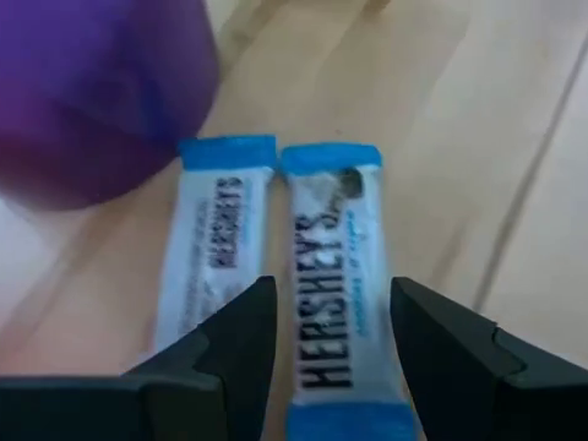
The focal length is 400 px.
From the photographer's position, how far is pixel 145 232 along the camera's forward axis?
139 mm

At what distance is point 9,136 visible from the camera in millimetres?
102

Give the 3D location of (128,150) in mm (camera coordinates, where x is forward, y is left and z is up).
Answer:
(129, 54, 23)

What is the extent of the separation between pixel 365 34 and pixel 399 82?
1.13 inches

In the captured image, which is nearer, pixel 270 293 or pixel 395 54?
pixel 270 293

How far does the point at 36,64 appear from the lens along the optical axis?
0.089m

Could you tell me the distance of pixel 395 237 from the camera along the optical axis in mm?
127

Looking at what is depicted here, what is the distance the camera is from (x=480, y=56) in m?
0.151

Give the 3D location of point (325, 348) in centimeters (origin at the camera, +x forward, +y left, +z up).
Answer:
(11.0, -0.9, -3.6)

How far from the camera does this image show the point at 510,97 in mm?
142

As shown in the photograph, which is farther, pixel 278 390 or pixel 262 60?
pixel 262 60

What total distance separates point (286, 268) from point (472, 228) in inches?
2.38

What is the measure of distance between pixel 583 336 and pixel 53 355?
159 millimetres

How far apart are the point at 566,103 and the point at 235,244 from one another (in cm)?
12.6

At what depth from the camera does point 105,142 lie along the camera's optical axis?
121 mm

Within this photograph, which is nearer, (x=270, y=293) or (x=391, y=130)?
(x=270, y=293)

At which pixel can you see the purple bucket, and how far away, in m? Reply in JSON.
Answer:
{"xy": [52, 85], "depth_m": 0.095}

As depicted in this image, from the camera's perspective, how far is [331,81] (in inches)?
6.12
